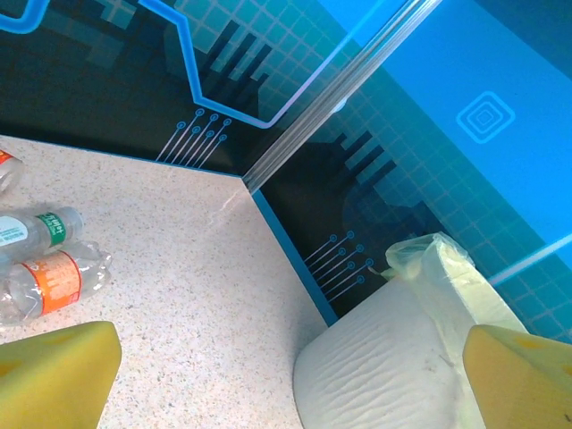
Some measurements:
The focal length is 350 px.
[request] Is the bin liner at (438,268) further away from the camera than the spot at (279,281)?
[reply] No.
[request] When you look at this photo, can you tell me which of the two, the spot at (166,158) or the spot at (71,64), is positioned farther away from the camera that took it? Answer in a sentence.
[reply] As for the spot at (166,158) and the spot at (71,64), the farther away is the spot at (166,158).
[request] Of the spot at (130,57) and the spot at (491,175), which is a longer way from the camera? Answer in a sentence.
[reply] Of the spot at (130,57) and the spot at (491,175), the more distant from the viewpoint is the spot at (491,175).
[request] Let me check the distance from the bin liner at (438,268) to the spot at (491,175). Answer in a sentence.
[reply] The segment joining the bin liner at (438,268) and the spot at (491,175) has a length of 295 mm.
[request] Which is the far one, the spot at (512,145) or the spot at (344,103)? Answer in a sentence.
[reply] In this photo, of the spot at (512,145) and the spot at (344,103), the more distant one is the spot at (344,103).
[request] Give the 3D distance separating the spot at (166,158) and the spot at (279,281). Answer in a sentence.
[reply] The spot at (166,158) and the spot at (279,281) sit about 338 mm from each other.
[request] Distance of the spot at (71,64) relative to the spot at (512,145)? Answer in a sentence.
[reply] The vector from the spot at (512,145) to the spot at (71,64) has a length of 704 mm.
[request] Estimate how far the spot at (130,57) lies from the spot at (344,103) in the physical scene. Answer in a sentence.
[reply] The 3D distance between the spot at (344,103) and the spot at (130,57) comes to 461 mm.
